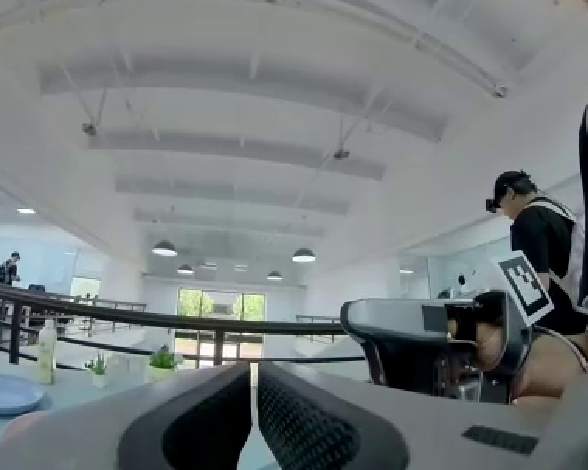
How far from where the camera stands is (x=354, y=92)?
2815 millimetres

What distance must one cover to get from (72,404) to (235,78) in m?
3.154

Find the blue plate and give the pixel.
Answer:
(0, 393)

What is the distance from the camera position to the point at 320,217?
19.574 feet

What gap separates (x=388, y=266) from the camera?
15.549ft

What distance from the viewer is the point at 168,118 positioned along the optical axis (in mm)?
3032

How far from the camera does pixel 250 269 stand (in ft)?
23.252

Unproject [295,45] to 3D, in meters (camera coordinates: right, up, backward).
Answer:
(0.094, 2.026, -2.183)

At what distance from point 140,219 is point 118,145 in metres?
2.534

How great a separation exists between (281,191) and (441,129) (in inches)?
127.47

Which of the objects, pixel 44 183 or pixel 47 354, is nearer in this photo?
pixel 47 354

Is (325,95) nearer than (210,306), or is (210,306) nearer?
(325,95)

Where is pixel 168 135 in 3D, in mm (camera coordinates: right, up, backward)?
(-2026, 1704, -3403)

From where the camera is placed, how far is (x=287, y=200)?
17.521 feet

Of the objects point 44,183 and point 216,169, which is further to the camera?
point 216,169

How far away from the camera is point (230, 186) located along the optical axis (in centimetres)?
492.7

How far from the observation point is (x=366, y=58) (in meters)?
2.346

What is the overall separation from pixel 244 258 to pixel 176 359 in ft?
20.987
